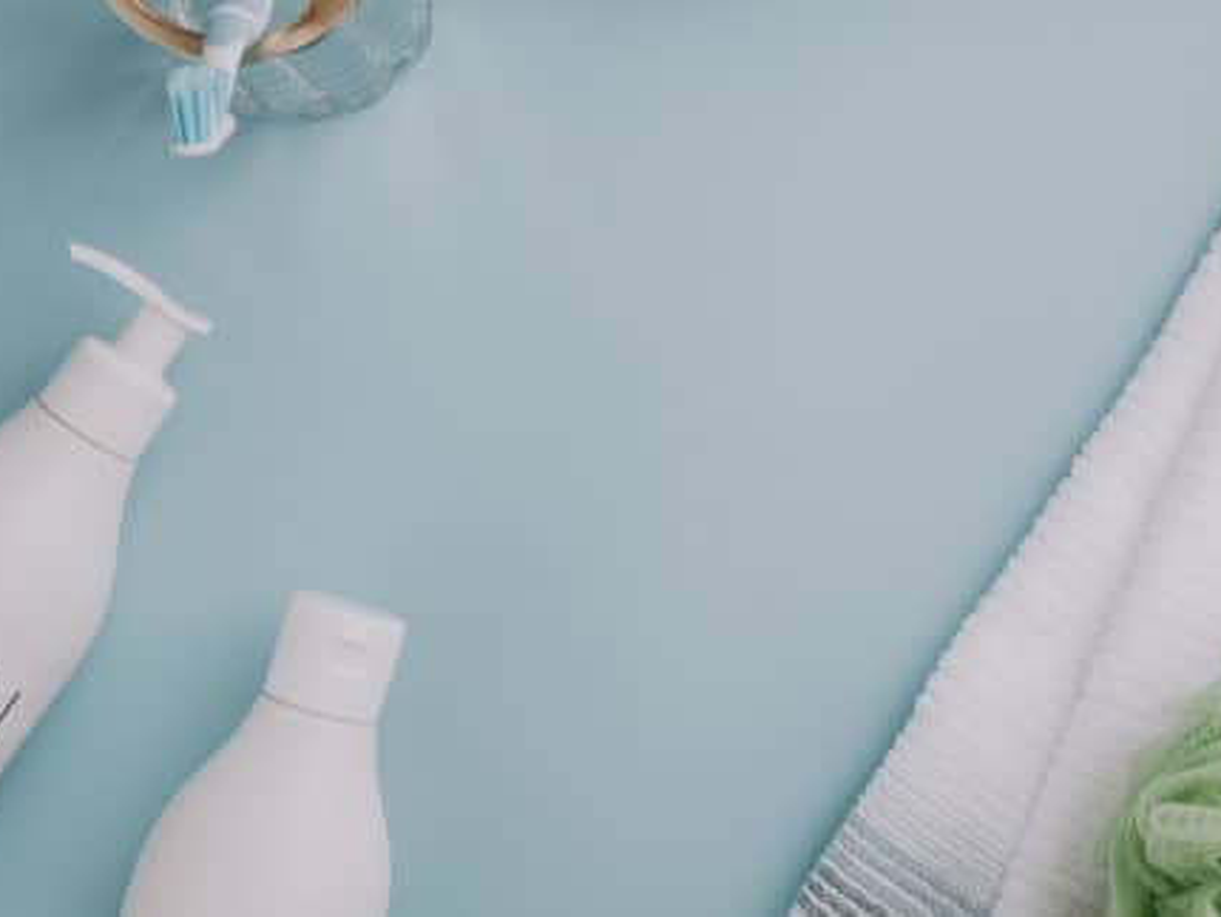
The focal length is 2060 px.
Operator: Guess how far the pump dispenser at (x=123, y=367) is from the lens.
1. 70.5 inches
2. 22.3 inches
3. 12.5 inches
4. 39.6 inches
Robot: 2. 22.3 inches
